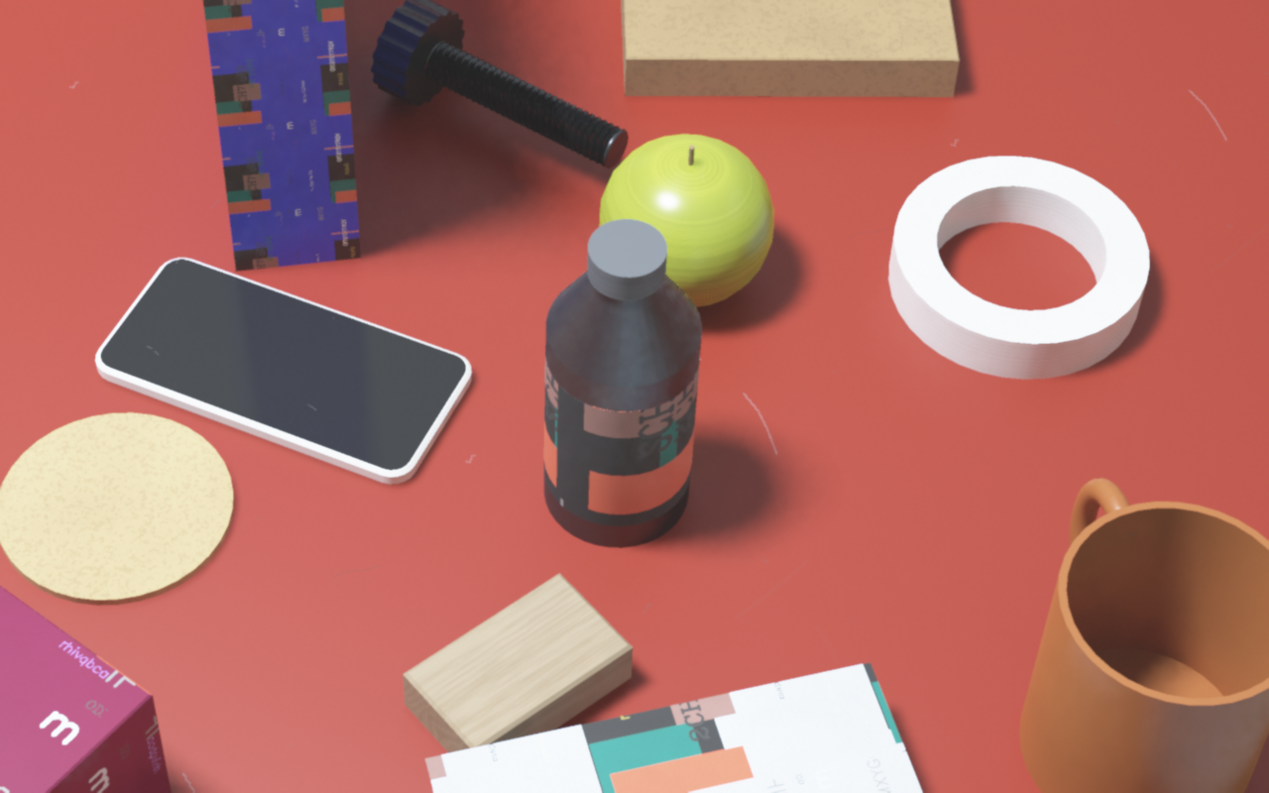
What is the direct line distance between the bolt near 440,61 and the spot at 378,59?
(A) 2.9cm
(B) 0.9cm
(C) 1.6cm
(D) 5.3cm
A
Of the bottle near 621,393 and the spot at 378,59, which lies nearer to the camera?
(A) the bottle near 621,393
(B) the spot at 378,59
A
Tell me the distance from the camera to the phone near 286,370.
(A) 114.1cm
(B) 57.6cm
A
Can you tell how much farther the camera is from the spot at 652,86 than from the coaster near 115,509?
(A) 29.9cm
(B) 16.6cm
B
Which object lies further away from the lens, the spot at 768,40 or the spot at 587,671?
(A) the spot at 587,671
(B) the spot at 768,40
B
